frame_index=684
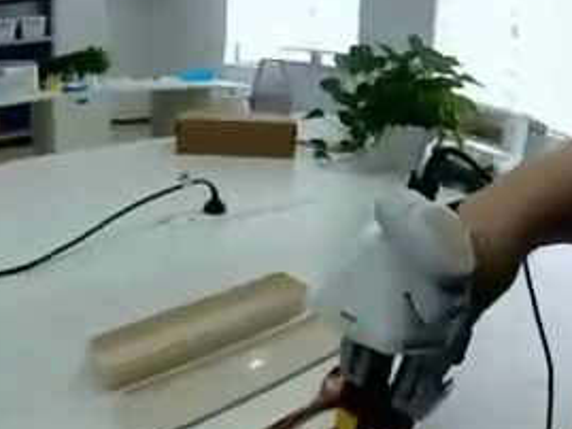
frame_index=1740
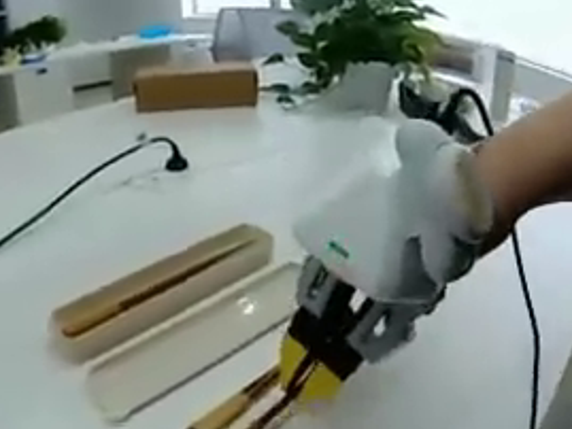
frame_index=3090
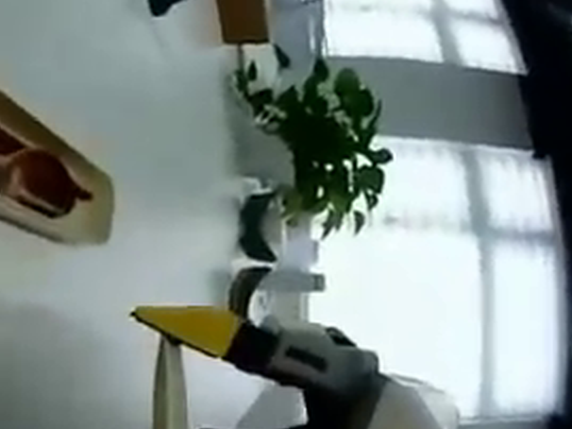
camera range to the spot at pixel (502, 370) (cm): 221.1
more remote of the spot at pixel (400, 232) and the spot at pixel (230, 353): spot at pixel (400, 232)
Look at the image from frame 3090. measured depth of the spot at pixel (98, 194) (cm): 29.7
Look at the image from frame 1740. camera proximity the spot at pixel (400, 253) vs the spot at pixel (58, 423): spot at pixel (400, 253)
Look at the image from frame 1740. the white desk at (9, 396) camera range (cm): 28.3
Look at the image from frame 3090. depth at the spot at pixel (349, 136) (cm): 99.5
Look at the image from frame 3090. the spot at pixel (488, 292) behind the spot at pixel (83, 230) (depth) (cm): 205.8
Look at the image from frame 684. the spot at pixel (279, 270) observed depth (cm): 51.6
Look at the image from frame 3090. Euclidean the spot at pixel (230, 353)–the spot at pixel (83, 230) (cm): 14.9
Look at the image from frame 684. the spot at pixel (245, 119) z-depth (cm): 103.4
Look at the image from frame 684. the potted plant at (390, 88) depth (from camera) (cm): 105.9
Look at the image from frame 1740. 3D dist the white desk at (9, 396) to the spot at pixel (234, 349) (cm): 18.9
